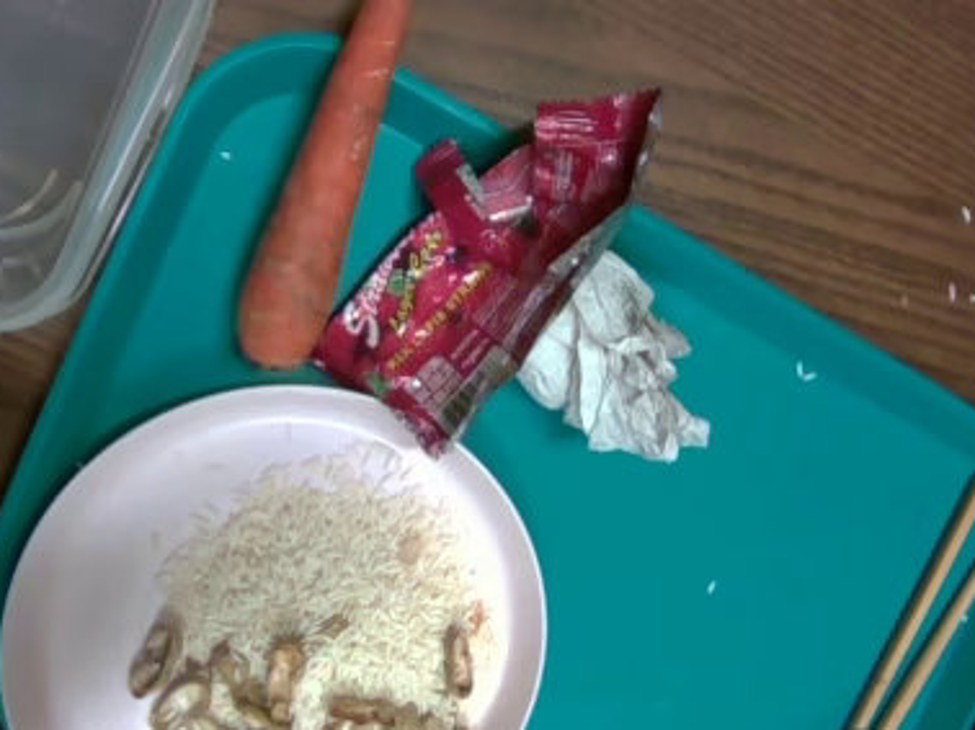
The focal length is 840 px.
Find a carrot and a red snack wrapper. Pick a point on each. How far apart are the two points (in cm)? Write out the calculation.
Carrot: pixel (292, 279), depth ≈ 26.0 cm
Red snack wrapper: pixel (429, 336), depth ≈ 28.5 cm
Difference across the image ≈ 4.5 cm
Depth difference = 28.5 - 26.0 = 2.5 cm
Total distance = sqrt(difference across the image^2 + depth difference^2) = sqrt(4.5^2 + 2.5^2) = 5.1 cm
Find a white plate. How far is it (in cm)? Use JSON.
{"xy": [86, 594], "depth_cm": 27.9}
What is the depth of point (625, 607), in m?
0.341
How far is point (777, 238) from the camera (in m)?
0.335
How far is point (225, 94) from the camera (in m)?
0.263
